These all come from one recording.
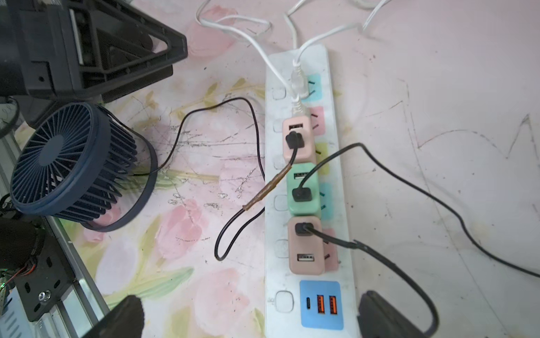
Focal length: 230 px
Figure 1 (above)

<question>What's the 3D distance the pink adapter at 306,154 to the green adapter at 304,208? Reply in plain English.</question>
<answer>I get 46 mm.</answer>
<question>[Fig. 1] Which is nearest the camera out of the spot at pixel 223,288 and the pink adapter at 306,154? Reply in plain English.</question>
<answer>The pink adapter at 306,154 sits closer.</answer>
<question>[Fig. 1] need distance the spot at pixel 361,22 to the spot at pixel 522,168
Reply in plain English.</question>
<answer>They're about 244 mm apart.</answer>
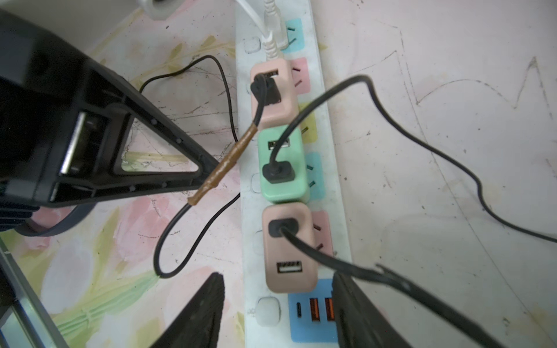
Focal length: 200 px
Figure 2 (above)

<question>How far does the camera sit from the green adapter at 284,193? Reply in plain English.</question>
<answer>Approximately 109 mm.</answer>
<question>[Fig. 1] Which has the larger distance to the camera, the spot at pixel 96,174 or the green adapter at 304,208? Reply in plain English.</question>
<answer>That's the spot at pixel 96,174.</answer>
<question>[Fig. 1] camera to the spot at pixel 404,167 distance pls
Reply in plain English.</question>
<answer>Approximately 269 mm.</answer>
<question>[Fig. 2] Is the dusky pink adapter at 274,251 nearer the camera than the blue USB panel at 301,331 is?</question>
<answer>yes</answer>
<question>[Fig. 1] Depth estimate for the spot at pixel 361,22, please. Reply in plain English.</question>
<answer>Approximately 349 mm.</answer>
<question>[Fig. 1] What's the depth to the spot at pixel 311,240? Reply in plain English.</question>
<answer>The camera is 202 mm from the spot at pixel 311,240.</answer>
